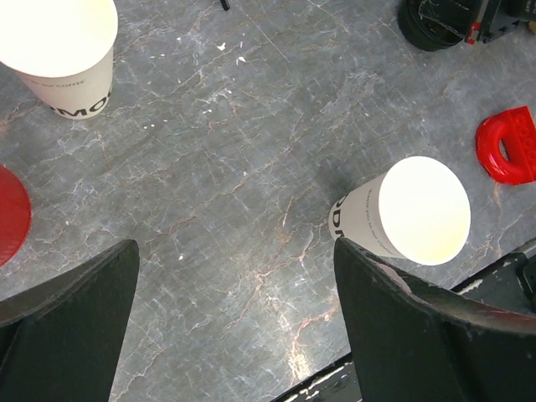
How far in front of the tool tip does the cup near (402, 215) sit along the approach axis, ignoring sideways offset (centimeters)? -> approx. 9.2 centimeters
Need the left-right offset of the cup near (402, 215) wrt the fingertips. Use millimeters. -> 132 millimeters right
